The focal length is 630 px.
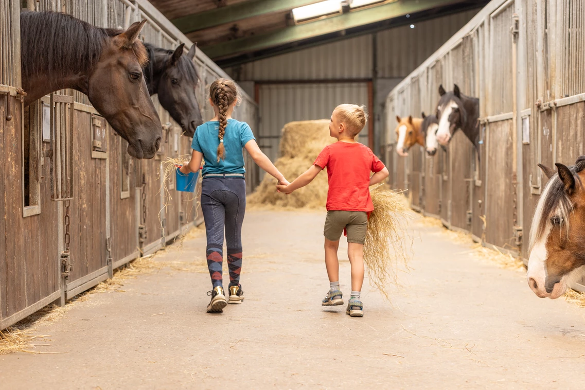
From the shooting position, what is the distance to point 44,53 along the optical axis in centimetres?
333

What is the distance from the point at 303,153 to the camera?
14.3 m

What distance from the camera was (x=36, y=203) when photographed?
3494 mm

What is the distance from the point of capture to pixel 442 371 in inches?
103

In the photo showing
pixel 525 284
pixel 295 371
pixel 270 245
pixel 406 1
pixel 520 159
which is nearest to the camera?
pixel 295 371

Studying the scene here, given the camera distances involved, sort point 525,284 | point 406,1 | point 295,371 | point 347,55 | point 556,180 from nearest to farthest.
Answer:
point 295,371
point 556,180
point 525,284
point 406,1
point 347,55

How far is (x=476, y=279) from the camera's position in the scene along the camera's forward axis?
5.02m

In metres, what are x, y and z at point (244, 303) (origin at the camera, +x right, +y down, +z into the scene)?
(-0.31, 0.70, 4.07)

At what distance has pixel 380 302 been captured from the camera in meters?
4.14

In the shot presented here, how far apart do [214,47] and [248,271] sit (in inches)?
455

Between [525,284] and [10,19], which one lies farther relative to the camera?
[525,284]

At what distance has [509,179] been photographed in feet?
20.2

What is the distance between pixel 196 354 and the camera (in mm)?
2834

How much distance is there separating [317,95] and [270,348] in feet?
60.0

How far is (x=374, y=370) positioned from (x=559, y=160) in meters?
2.76

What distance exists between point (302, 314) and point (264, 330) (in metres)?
0.45

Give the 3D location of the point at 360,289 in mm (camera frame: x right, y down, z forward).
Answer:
(399, 554, 3711)

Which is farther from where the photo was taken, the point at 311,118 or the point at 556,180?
the point at 311,118

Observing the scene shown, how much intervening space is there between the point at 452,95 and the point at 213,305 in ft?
15.8

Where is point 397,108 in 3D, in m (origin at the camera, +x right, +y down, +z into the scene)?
(2.52, -2.08, 15.16)

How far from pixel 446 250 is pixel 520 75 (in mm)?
2055

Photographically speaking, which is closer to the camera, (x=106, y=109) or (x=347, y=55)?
(x=106, y=109)

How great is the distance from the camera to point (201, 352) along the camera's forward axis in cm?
287
